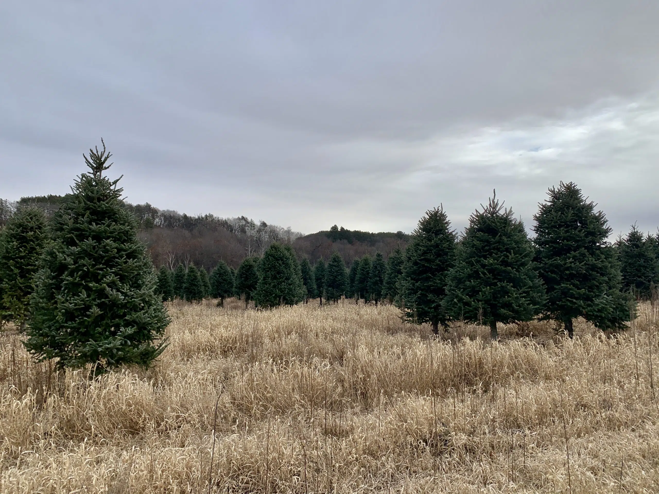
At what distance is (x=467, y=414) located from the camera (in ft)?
13.7

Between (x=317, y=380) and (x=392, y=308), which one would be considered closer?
(x=317, y=380)

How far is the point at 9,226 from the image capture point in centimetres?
995

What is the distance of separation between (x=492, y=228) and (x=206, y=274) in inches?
1012

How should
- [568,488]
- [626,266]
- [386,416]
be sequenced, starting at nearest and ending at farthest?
[568,488]
[386,416]
[626,266]

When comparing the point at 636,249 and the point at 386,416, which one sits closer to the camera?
the point at 386,416

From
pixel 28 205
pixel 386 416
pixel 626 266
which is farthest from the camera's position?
pixel 626 266

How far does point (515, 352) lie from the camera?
6.28m

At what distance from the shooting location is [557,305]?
334 inches

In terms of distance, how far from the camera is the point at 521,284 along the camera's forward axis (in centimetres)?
788

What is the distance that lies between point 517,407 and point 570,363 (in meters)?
2.47

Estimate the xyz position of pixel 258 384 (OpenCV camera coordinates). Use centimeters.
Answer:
(-104, 203, 514)

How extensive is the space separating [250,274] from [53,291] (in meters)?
19.0

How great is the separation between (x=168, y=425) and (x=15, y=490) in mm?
1565

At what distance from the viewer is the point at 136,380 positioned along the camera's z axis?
15.4 ft

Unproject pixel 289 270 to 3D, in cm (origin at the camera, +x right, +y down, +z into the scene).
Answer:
(-194, 113, 1680)

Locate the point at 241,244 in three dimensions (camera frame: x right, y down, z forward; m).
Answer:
(-20.03, -0.62, 79.69)

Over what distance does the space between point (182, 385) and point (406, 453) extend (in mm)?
3139

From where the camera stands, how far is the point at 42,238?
10.1 meters

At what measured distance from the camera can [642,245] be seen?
17109mm

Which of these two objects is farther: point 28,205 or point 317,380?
point 28,205

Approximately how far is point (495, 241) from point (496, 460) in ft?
18.9

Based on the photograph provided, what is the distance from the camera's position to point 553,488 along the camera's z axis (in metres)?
2.83
